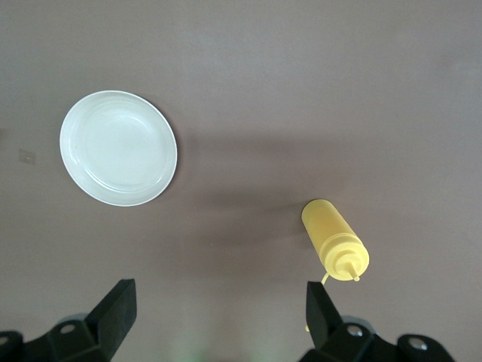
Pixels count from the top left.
<question>After spinning the image half a turn, is the yellow squeeze bottle at (x=334, y=237) on the right-hand side?</question>
<answer>no</answer>
<question>Which side edge of the image is the yellow squeeze bottle at (x=334, y=237) close to, right or left?</question>
<answer>right</answer>
<question>Would the cream-white plate at (x=118, y=148) have to move rightward in the picture to reach its centre?</question>
<answer>yes</answer>
